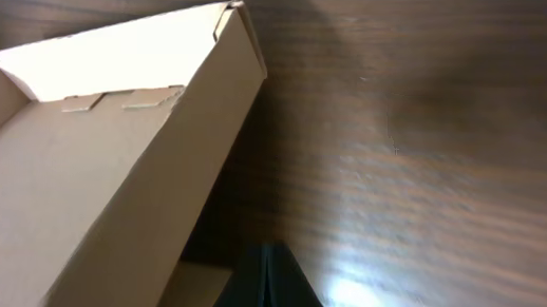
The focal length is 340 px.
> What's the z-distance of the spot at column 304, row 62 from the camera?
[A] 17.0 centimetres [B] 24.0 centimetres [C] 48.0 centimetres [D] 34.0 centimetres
A
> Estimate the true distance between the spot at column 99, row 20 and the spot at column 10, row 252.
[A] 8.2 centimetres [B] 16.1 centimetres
B
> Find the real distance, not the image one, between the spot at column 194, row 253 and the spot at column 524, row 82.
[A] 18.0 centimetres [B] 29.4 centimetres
A
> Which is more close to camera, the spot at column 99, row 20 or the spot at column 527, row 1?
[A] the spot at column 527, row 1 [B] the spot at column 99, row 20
A
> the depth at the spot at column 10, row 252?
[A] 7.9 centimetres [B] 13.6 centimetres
B
